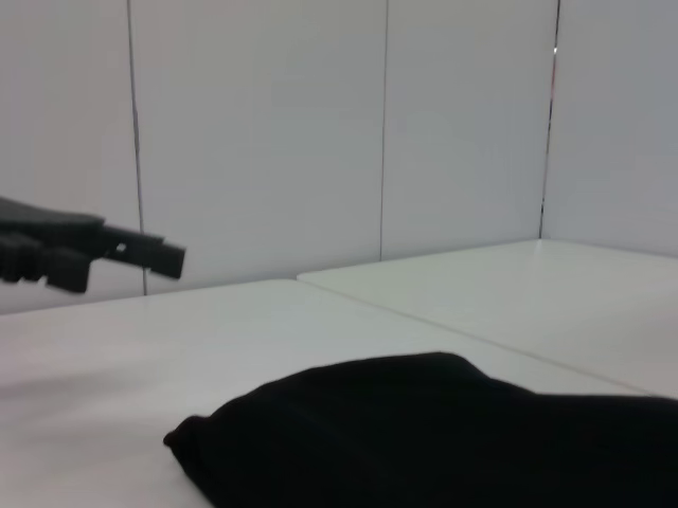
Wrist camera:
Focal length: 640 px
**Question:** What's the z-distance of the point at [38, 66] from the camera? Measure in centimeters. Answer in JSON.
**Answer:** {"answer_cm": 69.1}

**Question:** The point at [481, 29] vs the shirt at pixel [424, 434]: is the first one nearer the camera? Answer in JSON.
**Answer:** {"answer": false}

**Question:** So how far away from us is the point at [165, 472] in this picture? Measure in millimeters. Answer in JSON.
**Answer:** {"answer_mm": 374}

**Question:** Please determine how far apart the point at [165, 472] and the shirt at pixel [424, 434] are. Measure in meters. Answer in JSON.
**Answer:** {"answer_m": 0.159}

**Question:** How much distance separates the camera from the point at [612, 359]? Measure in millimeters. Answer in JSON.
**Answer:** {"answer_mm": 571}

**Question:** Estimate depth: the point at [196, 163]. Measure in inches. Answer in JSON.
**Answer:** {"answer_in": 31.9}

